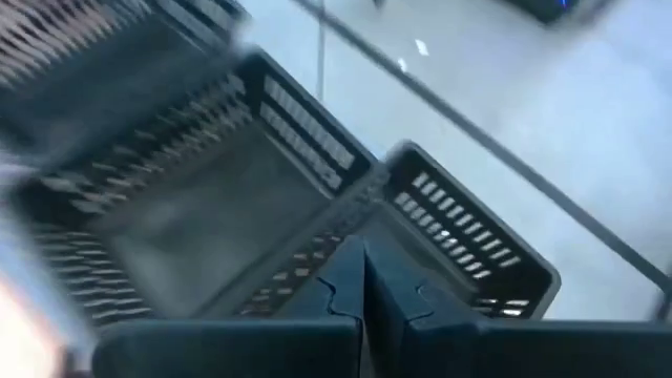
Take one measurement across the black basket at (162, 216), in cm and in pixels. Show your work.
Real size ~ 17.4 cm
Opposite edges: (61, 278), (338, 124)
Size in pixels = sqrt((338 - 61)**2 + (278 - 124)**2) = 317 px
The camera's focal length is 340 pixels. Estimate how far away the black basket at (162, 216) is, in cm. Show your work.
Depth = focal length * real size / size in pixels = 340 * 17.4 / 317 = 18.7 cm
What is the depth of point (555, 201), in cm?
141.3
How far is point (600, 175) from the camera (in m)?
1.51
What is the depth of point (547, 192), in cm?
141.8
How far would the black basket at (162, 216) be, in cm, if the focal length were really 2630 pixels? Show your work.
Depth = focal length * real size / size in pixels = 2630 * 17.4 / 317 = 144.4 cm
